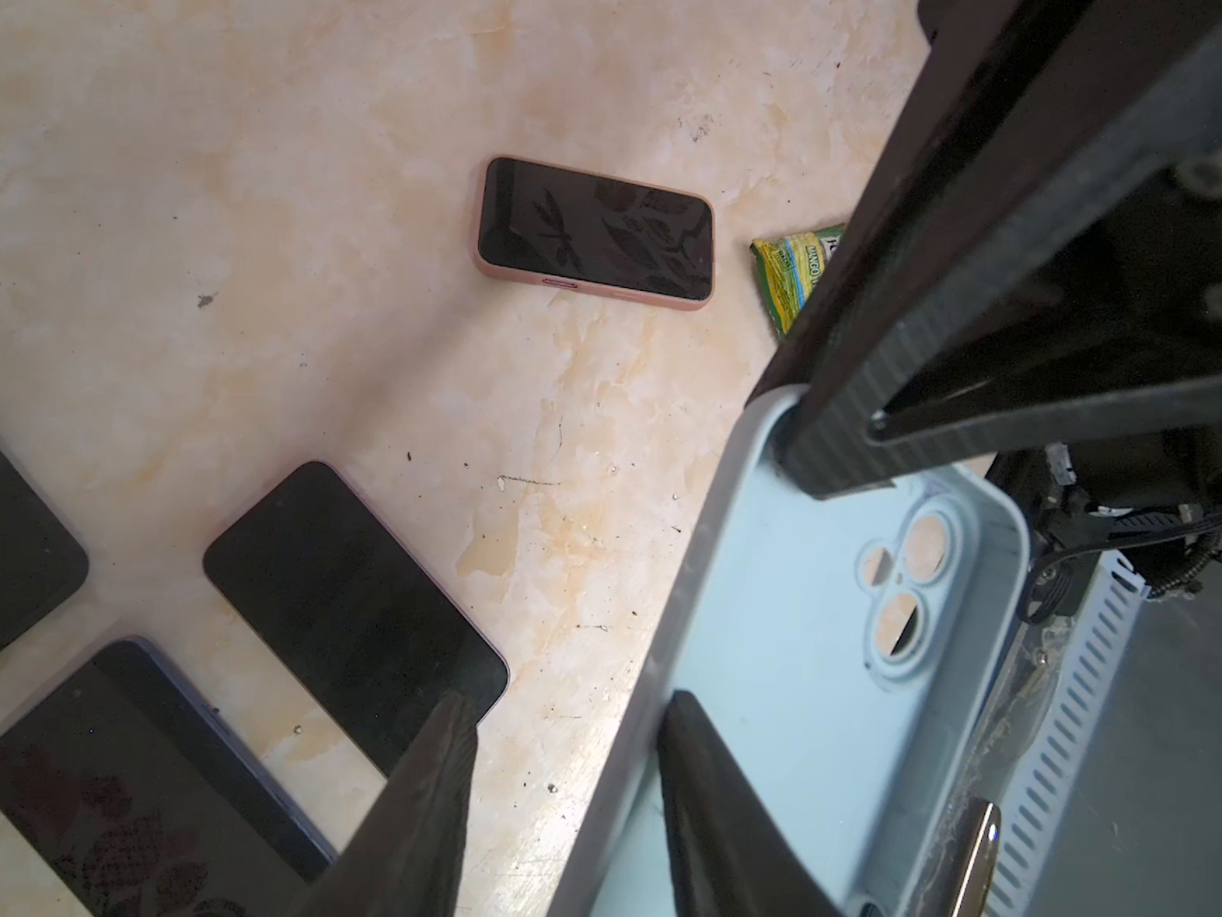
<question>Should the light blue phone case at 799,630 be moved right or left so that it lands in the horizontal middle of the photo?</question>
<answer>left</answer>
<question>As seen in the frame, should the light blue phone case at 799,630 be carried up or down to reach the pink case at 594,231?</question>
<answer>up</answer>
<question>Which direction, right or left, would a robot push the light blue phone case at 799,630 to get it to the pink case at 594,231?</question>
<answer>left</answer>
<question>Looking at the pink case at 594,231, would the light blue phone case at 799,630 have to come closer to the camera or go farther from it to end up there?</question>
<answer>farther</answer>
